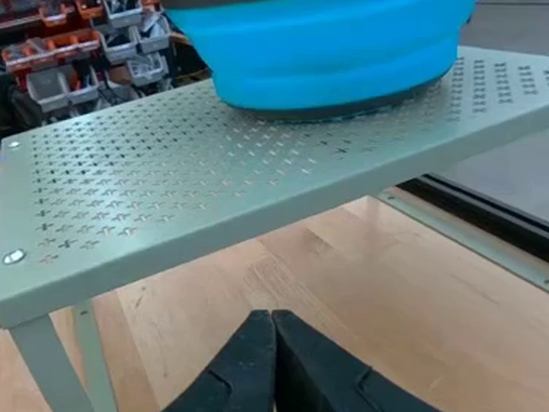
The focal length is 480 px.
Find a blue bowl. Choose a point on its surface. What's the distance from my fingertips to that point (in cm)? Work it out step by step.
Where the fingertips would meet: at (268, 328), depth ≈ 10.9 cm
Blue bowl: at (343, 45), depth ≈ 21.8 cm
Ahead = object depth − fingertip depth = 21.8 − 10.9 = 10.9 cm
Right of the fingertips ≈ 4.5 cm
Down from the fingertips ≈ -11.1 cm
Straight-line distance = √(ahead² + right² + down²) = √(10.9² + 4.5² + (-11.1)²) = 16.2 cm
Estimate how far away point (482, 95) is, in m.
0.244
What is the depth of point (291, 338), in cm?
8.8
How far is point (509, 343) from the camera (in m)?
0.298
